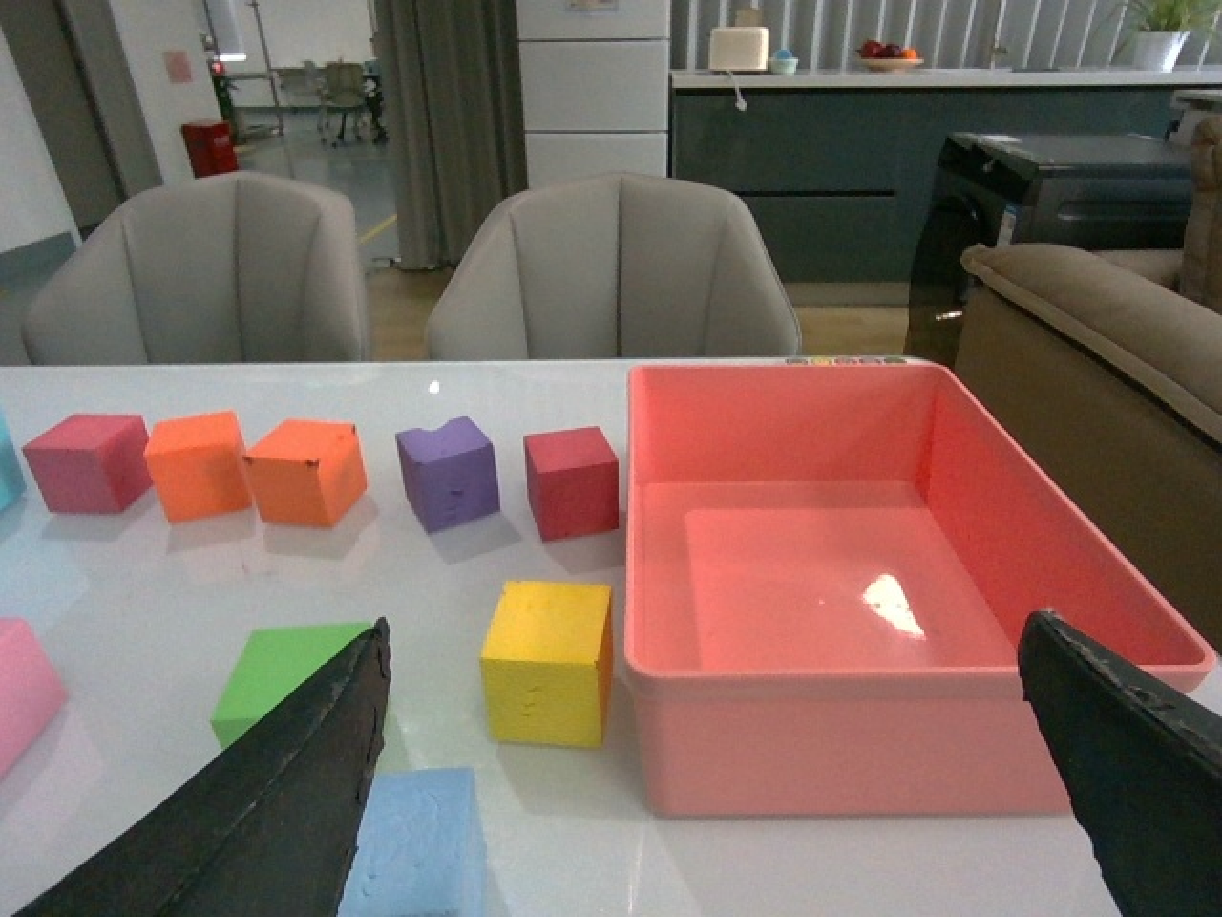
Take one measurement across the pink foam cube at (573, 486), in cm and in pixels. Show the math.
Real size ≈ 8.0 cm
Edge pixels: (566, 429), (579, 534)
Size in pixels = √((579 - 566)² + (534 - 429)²) = 106 px
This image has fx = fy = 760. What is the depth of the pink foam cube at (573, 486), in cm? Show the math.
Distance = focal length × real size / size in pixels = 760 × 8.0 / 106 = 57.4 cm
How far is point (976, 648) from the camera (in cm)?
46.2
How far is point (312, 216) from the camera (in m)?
1.032
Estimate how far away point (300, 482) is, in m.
0.568
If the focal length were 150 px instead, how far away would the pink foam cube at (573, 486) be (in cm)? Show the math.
Distance = focal length × real size / size in pixels = 150 × 8.0 / 106 = 11.3 cm
